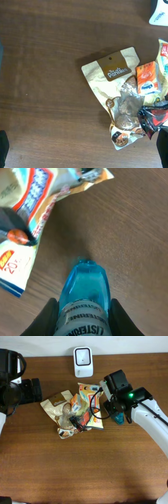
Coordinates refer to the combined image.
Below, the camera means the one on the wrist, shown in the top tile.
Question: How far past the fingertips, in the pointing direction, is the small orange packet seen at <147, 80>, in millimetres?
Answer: approx. 253 millimetres

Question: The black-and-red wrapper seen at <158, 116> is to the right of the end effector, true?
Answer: yes

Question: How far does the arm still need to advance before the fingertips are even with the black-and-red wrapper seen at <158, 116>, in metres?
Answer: approx. 0.206 metres

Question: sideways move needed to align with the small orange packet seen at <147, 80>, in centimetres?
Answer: right 15.0 centimetres

